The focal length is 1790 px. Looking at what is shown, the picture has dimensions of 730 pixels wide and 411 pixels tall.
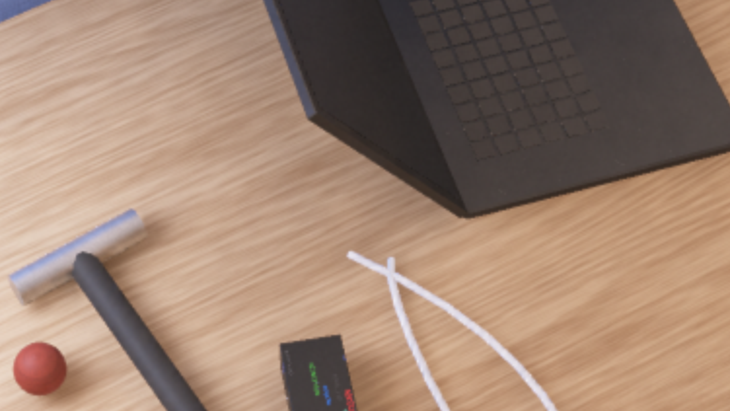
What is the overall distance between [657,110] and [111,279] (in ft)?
1.50

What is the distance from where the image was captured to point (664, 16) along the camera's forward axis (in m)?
1.51

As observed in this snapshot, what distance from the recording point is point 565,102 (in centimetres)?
145.5

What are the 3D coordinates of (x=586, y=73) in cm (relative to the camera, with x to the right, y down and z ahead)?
(17.9, -10.7, 147.3)

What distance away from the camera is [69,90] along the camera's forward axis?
1.47 meters

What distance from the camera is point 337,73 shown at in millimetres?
1310

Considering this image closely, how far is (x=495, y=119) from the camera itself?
1444 millimetres

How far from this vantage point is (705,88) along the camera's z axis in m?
1.47

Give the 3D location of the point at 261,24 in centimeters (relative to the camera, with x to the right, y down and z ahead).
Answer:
(-8.7, -15.3, 151.1)

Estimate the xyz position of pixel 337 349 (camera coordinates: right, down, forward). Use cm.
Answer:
(-2.0, 10.5, 129.9)

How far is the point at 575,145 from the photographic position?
1.43 metres

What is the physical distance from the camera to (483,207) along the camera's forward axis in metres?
1.40

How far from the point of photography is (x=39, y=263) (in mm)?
1343
